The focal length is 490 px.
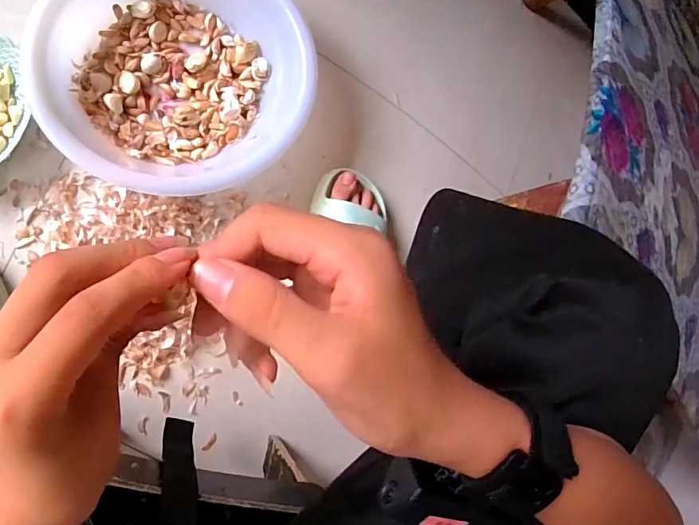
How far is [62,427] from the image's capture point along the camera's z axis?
121 mm

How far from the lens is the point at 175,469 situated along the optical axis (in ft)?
1.274

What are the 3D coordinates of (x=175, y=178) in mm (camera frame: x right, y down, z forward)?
(-192, -97, 523)

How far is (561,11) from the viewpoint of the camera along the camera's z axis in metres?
0.893

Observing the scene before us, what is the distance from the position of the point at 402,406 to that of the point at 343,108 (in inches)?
22.91

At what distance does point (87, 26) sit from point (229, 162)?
0.857ft

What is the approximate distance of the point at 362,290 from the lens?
5.99 inches

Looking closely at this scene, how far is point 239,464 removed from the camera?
605 mm

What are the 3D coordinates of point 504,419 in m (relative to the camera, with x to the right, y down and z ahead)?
(0.064, 0.057, 0.178)

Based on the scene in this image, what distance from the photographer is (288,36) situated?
553 mm

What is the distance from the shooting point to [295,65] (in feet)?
1.858

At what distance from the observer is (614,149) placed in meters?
0.359

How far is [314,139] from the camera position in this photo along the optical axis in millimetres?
659

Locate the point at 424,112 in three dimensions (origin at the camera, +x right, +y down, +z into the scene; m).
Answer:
(0.129, -0.227, 0.734)
